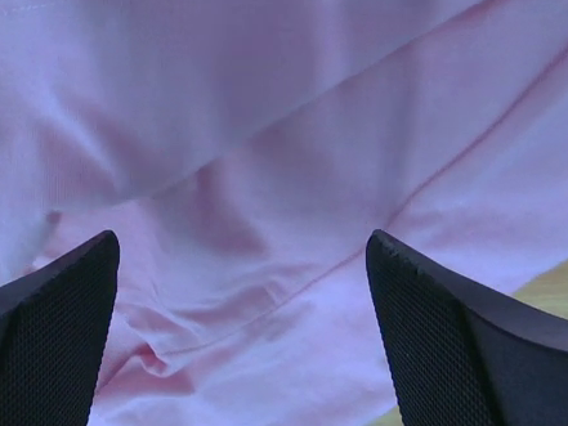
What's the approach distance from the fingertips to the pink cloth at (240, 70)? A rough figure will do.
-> 33 mm.
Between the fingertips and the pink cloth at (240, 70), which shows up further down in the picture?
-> The fingertips.
